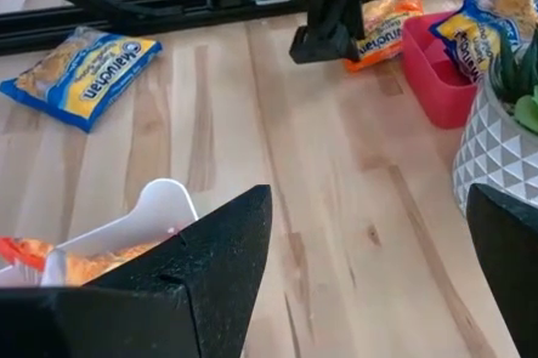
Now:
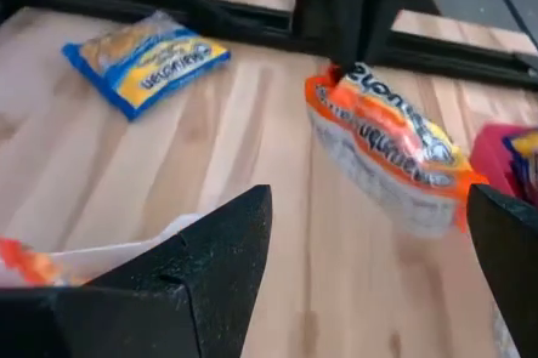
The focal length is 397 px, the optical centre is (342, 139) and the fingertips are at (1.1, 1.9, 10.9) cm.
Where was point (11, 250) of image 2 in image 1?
[6, 244]
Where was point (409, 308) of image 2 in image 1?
[377, 201]
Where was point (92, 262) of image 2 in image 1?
[88, 245]
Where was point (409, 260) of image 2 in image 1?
[370, 163]
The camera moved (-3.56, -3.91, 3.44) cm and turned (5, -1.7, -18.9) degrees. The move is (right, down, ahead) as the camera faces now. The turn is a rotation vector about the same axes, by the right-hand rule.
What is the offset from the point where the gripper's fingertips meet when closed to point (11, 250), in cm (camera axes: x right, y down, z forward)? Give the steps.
In image 1: (6, 244)
Lens distortion: small
With the camera's turn undone = (6, 244) rotated by (-5, 1.7, 18.9) degrees = (0, 165)
Disparity in y = 165 − 250 = -85 px
Pixels from centre = 165 − 139 = 26 px
Depth = (focal length × move down − pixels from centre × move ahead) / disparity = (397 × (-3.91) − 26 × 3.44) / (-85) = (-1552.27 − 89.44) / (-85) = -1641.71 / (-85) = 19.3 cm
Right of the camera ≈ -16.3 cm
Down from the camera ≈ 5.5 cm
Offset = (right, down, depth) − fingertips = (-16.3, 5.5, 19.3) − (1.1, 1.9, 10.9) = (-17.4, 3.6, 8.4) cm
Would closing now pinch that exact spot? no
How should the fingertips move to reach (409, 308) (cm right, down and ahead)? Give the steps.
In image 1: (377, 201)
Lens distortion: small
With the camera's turn undone = (377, 201) rotated by (-5, 1.7, 18.9) degrees = (361, 247)
Disparity in y = 247 − 308 = -61 px
Pixels from centre = 247 − 139 = 108 px
Depth = (focal length × move down − pixels from centre × move ahead) / disparity = (397 × (-3.91) − 108 × 3.44) / (-61) = (-1552.27 − 371.52) / (-61) = -1923.79 / (-61) = 31.5 cm
Right of the camera ≈ 5.4 cm
Down from the camera ≈ 13.6 cm
Offset = (right, down, depth) − fingertips = (5.4, 13.6, 31.5) − (1.1, 1.9, 10.9) = (4.3, 11.7, 20.6) cm
Would closing now pinch that exact spot? no
